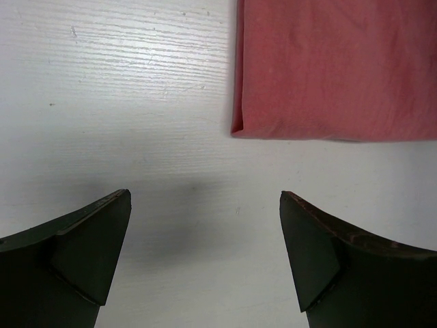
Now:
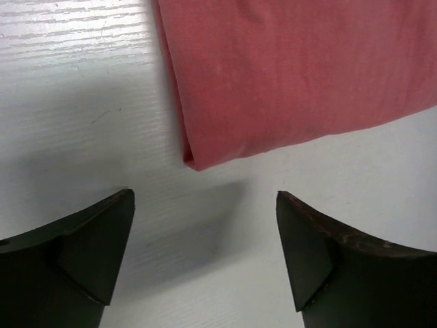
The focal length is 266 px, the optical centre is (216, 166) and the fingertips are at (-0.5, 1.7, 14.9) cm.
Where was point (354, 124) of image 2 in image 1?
[352, 131]
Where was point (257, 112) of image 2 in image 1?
[289, 102]
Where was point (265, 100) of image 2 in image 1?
[295, 96]
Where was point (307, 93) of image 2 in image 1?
[322, 99]
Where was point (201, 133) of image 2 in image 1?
[251, 108]
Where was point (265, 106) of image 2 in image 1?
[294, 99]
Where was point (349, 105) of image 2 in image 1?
[350, 115]
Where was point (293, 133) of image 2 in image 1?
[309, 123]
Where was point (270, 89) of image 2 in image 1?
[299, 90]
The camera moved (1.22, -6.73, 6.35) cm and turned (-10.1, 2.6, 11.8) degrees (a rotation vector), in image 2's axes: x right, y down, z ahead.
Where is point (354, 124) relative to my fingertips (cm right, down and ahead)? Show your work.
Same point in image 1: (352, 131)
Lens distortion: small
With the camera's turn undone = (352, 131) rotated by (10.1, -2.6, -11.8) degrees = (328, 56)
Shift in y = 56 − 124 = -68 px
Pixels from centre = 56 − 166 = -110 px
Depth = (focal length × move down − pixels from centre × move ahead) ÷ shift = (266 × (-6.73) − (-110) × 6.35) ÷ (-68) = (-1790.18 − (-698.5)) ÷ (-68) = -1091.68 ÷ (-68) = 16.1 cm
Right of the camera = (x − centre x) × depth ÷ focal length = (354 − 216) × 16.1 ÷ 266 = 8.4 cm
Down from the camera = (y − centre y) × depth ÷ focal length = (124 − 166) × 16.1 ÷ 266 = -2.5 cm
Offset = (right, down, depth) − fingertips = (8.4, -2.5, 16.1) − (-0.5, 1.7, 14.9) = (8.9, -4.2, 1.2) cm
Between the fingers? no
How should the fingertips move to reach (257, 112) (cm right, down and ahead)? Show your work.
Same point in image 1: (289, 102)
Lens distortion: small
With the camera's turn undone = (289, 102) rotated by (10.1, -2.6, -11.8) degrees = (260, 37)
Shift in y = 37 − 112 = -75 px
Pixels from centre = 37 − 166 = -129 px
Depth = (focal length × move down − pixels from centre × move ahead) ÷ shift = (266 × (-6.73) − (-129) × 6.35) ÷ (-75) = (-1790.18 − (-819.15)) ÷ (-75) = -971.03 ÷ (-75) = 12.9 cm
Right of the camera = (x − centre x) × depth ÷ focal length = (257 − 216) × 12.9 ÷ 266 = 2.0 cm
Down from the camera = (y − centre y) × depth ÷ focal length = (112 − 166) × 12.9 ÷ 266 = -2.6 cm
Offset = (right, down, depth) − fingertips = (2.0, -2.6, 12.9) − (-0.5, 1.7, 14.9) = (2.5, -4.3, -2.0) cm
Between the fingers? no
